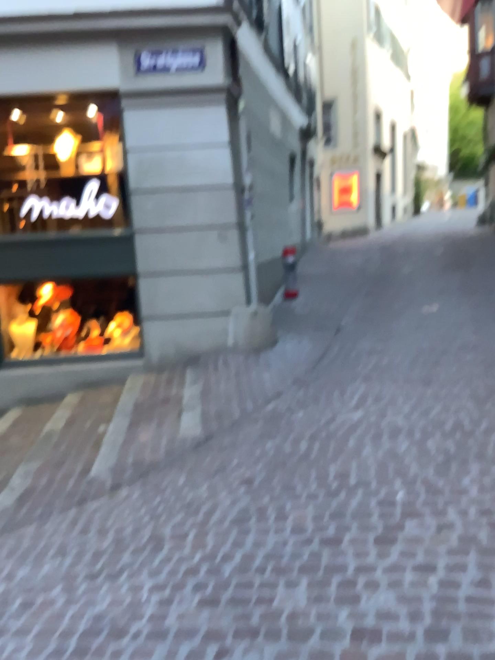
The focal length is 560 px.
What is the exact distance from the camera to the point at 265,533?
8.77 feet

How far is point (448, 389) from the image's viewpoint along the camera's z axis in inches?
169

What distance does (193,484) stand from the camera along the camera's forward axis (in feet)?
11.3

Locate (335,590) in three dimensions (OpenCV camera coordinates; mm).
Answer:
(343, 1035, 2148)

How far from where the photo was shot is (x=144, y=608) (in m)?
2.26

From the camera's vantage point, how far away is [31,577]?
8.80ft

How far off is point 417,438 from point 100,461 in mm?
2250

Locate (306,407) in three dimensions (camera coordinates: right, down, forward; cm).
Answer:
(48, 68, 445)

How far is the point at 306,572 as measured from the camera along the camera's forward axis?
7.54ft

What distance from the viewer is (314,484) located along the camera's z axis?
312 cm

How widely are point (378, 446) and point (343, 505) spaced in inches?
30.9

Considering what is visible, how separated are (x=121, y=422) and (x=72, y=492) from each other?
3.64ft

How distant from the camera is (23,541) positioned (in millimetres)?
3119

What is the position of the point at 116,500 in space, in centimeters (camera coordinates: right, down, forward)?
(-81, 110, 343)

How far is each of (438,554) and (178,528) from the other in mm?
1306

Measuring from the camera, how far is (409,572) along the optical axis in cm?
219
